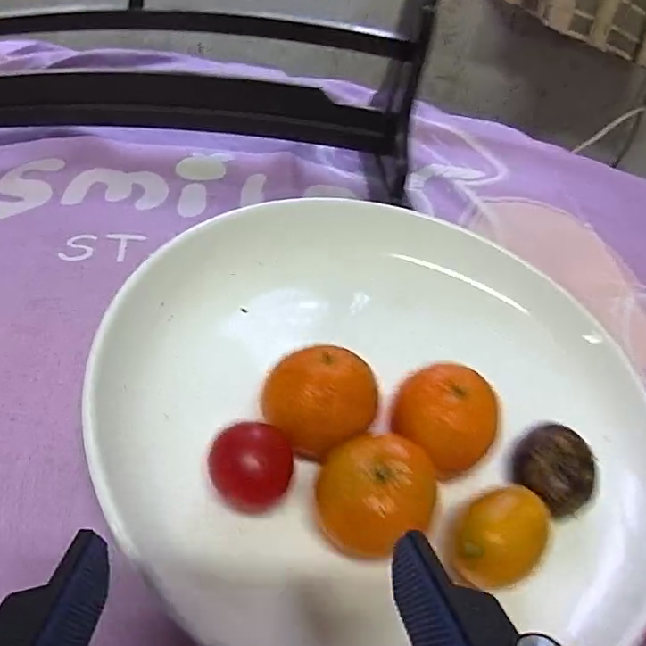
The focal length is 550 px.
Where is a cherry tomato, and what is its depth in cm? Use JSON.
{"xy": [251, 465], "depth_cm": 17.9}
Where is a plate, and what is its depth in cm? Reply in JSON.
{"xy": [186, 318], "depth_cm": 23.7}
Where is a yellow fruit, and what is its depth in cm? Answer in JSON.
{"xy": [501, 536], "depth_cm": 15.9}
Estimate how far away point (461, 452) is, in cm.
19.0
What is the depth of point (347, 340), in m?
0.253
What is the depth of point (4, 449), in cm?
20.2
